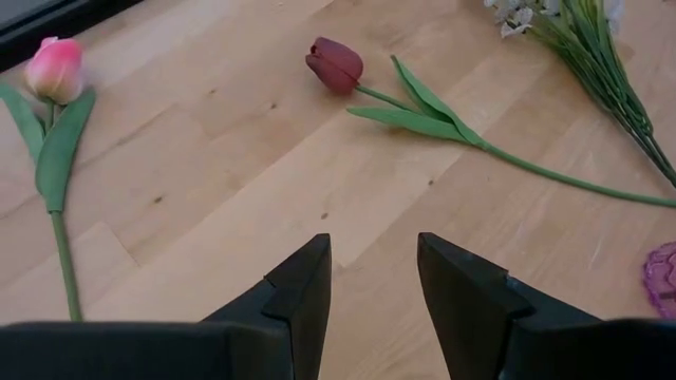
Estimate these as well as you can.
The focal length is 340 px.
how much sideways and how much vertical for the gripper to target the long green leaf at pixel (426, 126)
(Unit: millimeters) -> Correction is 57 millimeters right and 13 millimeters up.
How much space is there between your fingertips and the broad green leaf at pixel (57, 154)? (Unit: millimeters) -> About 264 millimeters.
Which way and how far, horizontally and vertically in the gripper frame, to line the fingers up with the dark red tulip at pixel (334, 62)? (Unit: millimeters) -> It's 16 millimeters left and 61 millimeters up in the gripper's frame.
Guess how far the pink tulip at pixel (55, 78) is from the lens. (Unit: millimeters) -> Approximately 251 millimeters.
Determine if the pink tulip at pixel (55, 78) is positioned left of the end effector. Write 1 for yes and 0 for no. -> 1
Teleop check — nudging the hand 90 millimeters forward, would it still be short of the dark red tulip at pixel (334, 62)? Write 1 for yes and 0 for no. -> 1
